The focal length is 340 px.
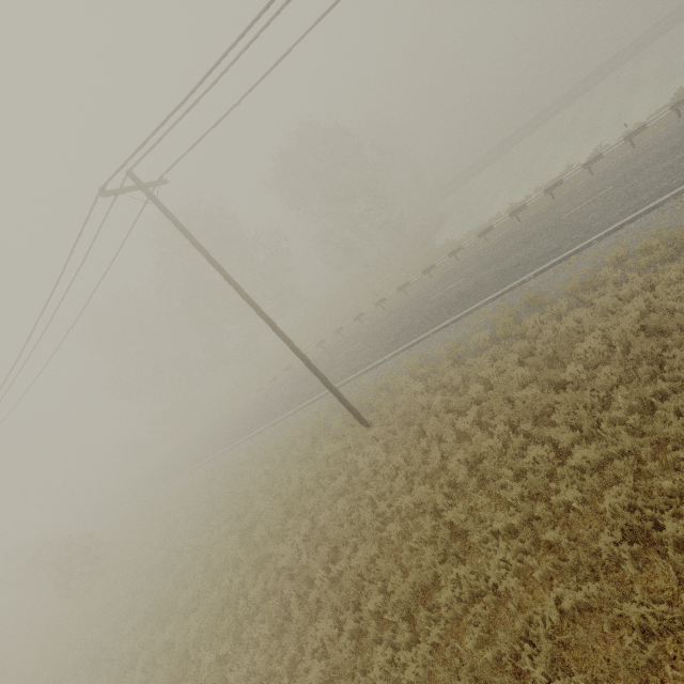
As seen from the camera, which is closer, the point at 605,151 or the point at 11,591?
the point at 605,151

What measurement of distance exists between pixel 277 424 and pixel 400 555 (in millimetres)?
14083

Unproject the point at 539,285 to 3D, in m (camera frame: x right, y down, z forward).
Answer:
(7.97, -2.27, 13.83)

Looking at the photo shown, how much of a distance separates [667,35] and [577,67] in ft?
114

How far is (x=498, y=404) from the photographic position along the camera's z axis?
9734mm

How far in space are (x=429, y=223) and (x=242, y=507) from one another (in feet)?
111

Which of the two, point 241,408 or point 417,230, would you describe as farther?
point 417,230

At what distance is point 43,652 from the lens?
1742cm

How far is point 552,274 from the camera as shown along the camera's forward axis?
545 inches

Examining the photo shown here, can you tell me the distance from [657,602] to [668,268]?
9.07 m

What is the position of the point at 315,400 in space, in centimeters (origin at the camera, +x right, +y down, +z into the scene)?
(-155, 344, 2020)

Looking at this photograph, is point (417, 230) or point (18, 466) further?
point (18, 466)

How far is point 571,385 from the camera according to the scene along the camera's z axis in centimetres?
889

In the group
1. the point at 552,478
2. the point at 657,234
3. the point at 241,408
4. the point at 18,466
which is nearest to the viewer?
the point at 552,478

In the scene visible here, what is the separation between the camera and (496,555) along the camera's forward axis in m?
6.84

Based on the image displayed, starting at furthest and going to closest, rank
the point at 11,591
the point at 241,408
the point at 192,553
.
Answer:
the point at 11,591 → the point at 241,408 → the point at 192,553

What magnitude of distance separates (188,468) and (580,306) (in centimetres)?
2748

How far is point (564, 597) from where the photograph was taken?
5.70 metres

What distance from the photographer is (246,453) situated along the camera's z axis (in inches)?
839

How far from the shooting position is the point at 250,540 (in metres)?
12.7

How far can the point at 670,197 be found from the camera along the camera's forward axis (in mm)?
12336
